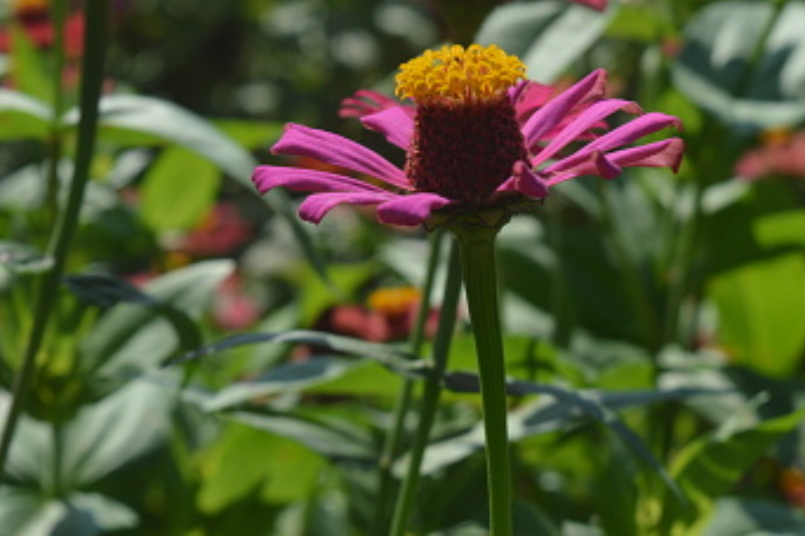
Compute the depth of the magenta petal @ (337, 153) in camera coordinates. In centimeters, please. Number only. 35.4
Along the camera's optical axis, how much farther is the surface at (660, 191) than the pollen-covered disc florets @ (462, 121) (centimeters)? Number only. 25.7
For this image, determine the depth of the zinnia bloom @ (467, 144). In centimeters, please. Number only. 35.0
Compute the depth of the surface at (608, 292) in camera coordinates. In centimeters, please. Number only. 61.6
Work out how far the surface at (754, 76) is from the camera's viewpoint. In centimeters, please. Number only. 57.8
Let me check the distance from the pollen-covered disc florets @ (462, 121) to the magenta petal @ (337, 153). In centimeters, please. Number only. 2.1
Estimate the camera's range to the surface at (707, 55). In centimeters, please. Number only. 57.9
how far is the zinnia bloom @ (467, 144) from the surface at (707, 55) in real life
In centimeters, please. Number only. 23.9
